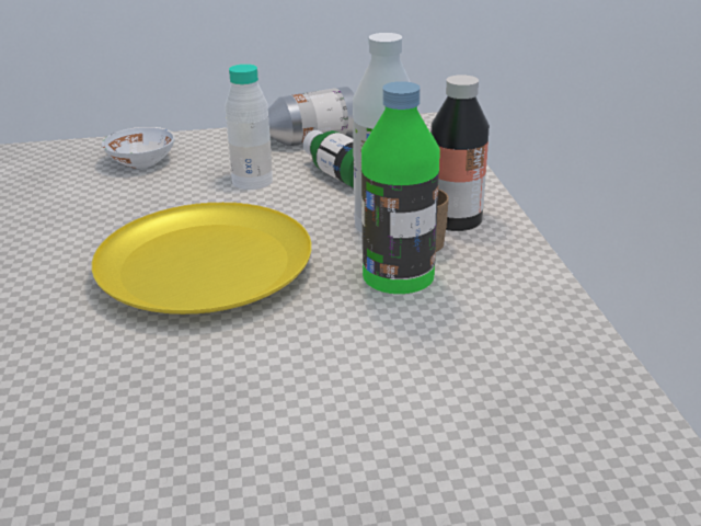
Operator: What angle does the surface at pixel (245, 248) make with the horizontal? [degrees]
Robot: 0
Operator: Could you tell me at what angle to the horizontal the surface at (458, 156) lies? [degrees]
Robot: 90
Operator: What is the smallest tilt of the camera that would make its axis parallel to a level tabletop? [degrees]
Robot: 30
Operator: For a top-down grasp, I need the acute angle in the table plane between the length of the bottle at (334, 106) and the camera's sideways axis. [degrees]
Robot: 24
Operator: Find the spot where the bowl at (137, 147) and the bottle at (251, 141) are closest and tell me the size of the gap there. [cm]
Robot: 8
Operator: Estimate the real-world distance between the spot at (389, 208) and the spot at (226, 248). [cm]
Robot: 19
